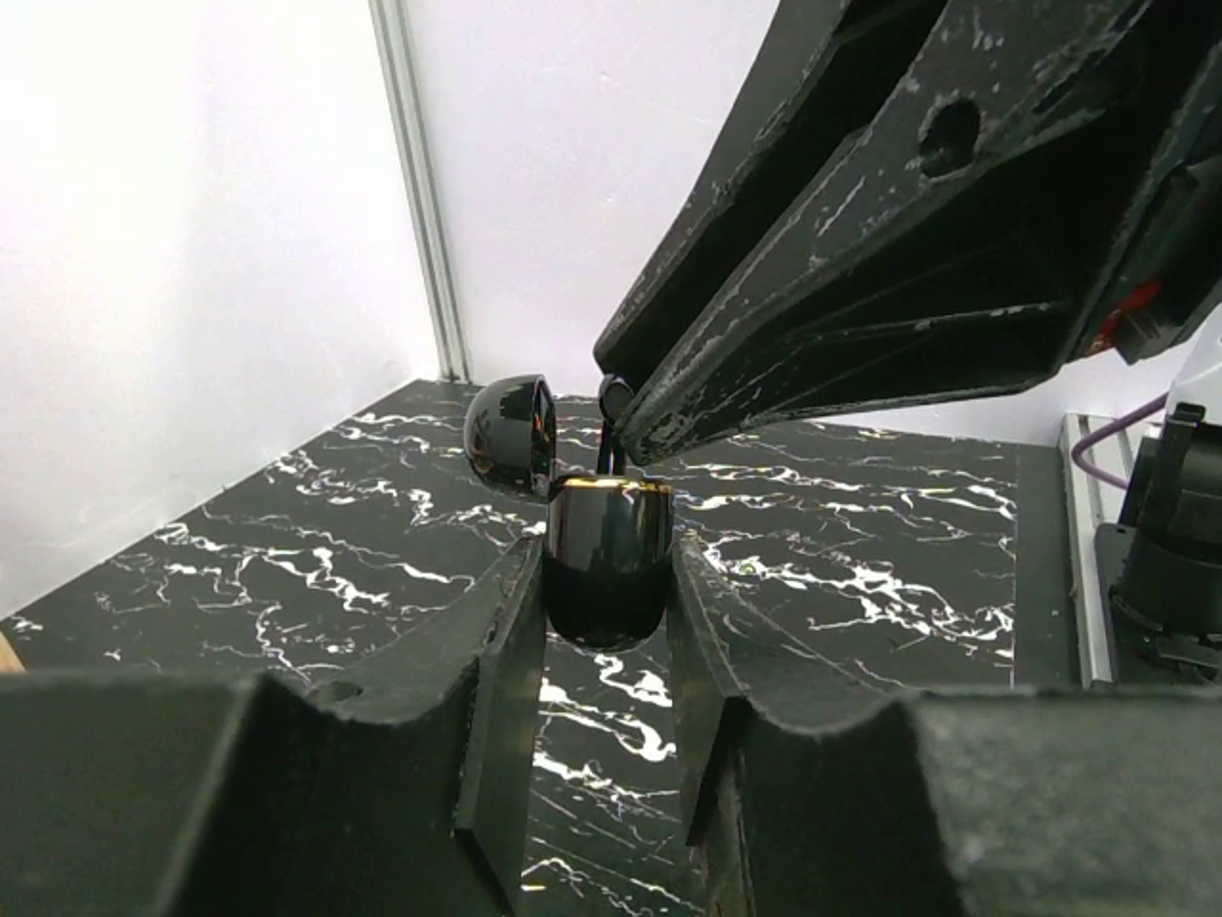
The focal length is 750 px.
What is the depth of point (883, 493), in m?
0.632
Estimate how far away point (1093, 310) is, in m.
0.119
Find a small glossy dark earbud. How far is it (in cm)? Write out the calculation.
Position in the image: (510, 415)
Edges: (509, 379), (509, 490)
Apparent span = 490 - 379 = 111 px
Actual span ≈ 2.1 cm
Distance = focal length · actual span / apparent span = 750 · 2.1 / 111 = 14.2 cm
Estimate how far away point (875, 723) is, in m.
0.039
